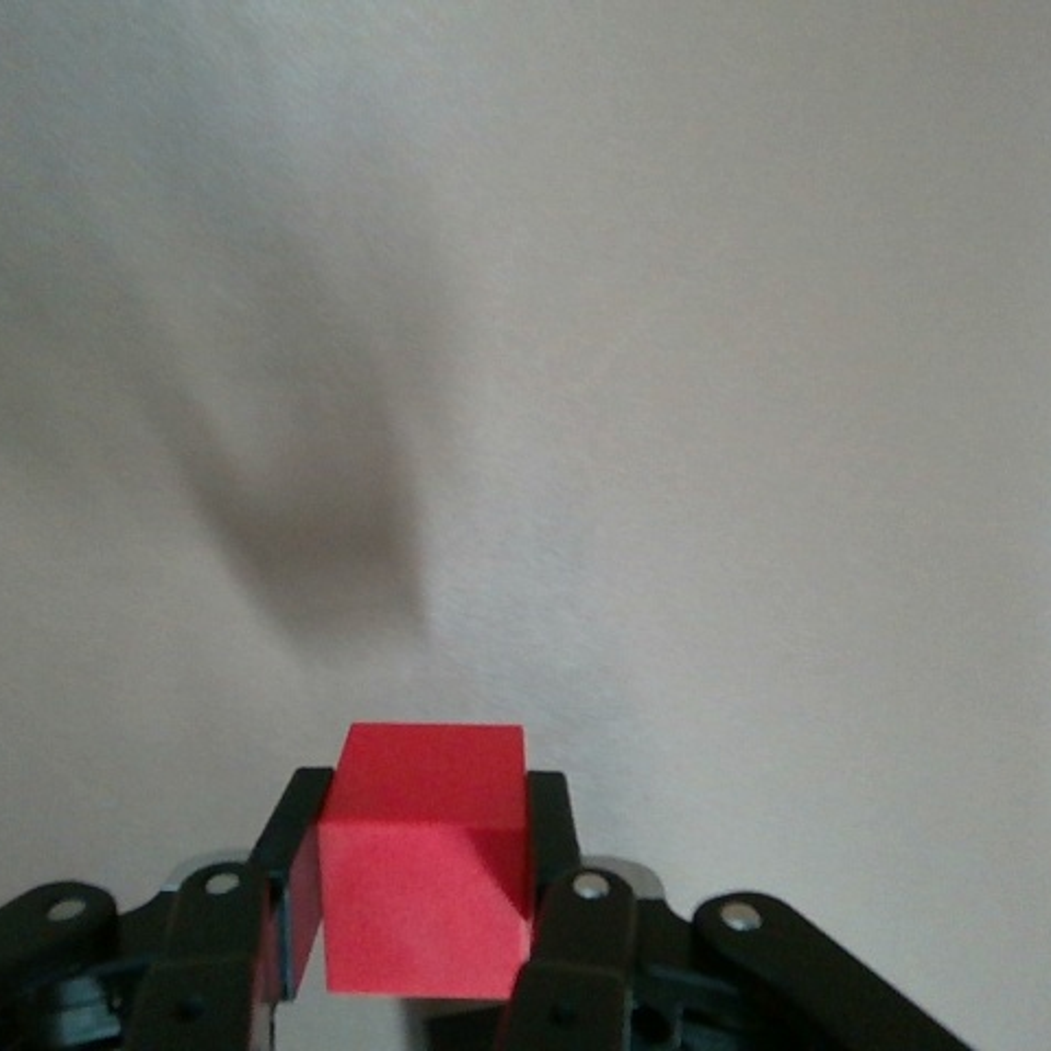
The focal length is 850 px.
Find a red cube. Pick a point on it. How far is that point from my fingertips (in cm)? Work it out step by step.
Where the fingertips would meet: at (428, 855), depth ~ 16.4 cm
Red cube: at (423, 822), depth ~ 14.0 cm
Ahead = object depth - fingertip depth = 14.0 - 16.4 = -2.4 cm
Right of the fingertips ~ 0.1 cm
Down from the fingertips ~ -1.5 cm
Distance = sqrt(ahead**2 + right**2 + down**2) = sqrt((-2.4)**2 + 0.1**2 + (-1.5)**2) = 2.8 cm
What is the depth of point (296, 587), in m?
0.225
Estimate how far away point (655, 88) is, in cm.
19.8
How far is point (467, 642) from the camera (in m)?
0.236
